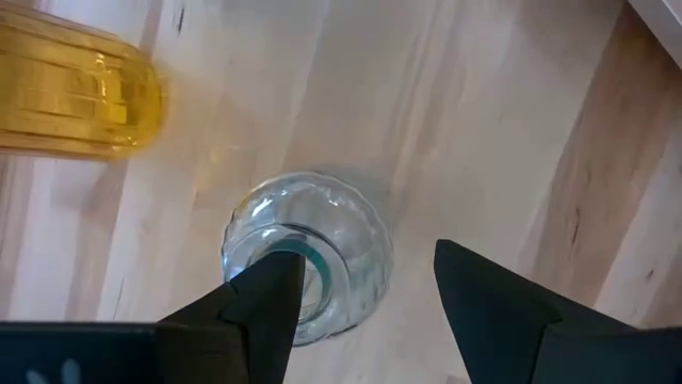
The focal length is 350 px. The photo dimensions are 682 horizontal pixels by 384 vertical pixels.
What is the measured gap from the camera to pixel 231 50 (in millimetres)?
177

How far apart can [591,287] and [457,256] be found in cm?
13.3

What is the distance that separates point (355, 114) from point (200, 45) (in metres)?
0.09

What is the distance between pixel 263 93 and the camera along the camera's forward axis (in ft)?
0.59

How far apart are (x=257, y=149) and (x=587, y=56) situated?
168mm

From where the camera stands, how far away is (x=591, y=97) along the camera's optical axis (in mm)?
163

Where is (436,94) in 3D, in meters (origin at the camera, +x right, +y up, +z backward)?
(0.046, 0.050, -0.170)

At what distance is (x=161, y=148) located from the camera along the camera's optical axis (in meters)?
0.19

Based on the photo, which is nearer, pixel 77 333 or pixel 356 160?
pixel 77 333

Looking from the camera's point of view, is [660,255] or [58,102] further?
[660,255]

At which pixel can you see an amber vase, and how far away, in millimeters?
(74, 96), 148 millimeters

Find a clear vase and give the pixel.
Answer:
(310, 255)

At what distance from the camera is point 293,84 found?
176mm

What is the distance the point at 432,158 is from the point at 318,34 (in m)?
0.08

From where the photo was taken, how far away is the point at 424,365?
0.19 meters

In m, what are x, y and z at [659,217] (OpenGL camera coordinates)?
(0.155, -0.011, -0.168)

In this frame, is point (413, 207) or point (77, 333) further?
point (413, 207)

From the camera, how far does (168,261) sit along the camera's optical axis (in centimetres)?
19.9

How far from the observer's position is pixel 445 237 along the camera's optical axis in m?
0.18
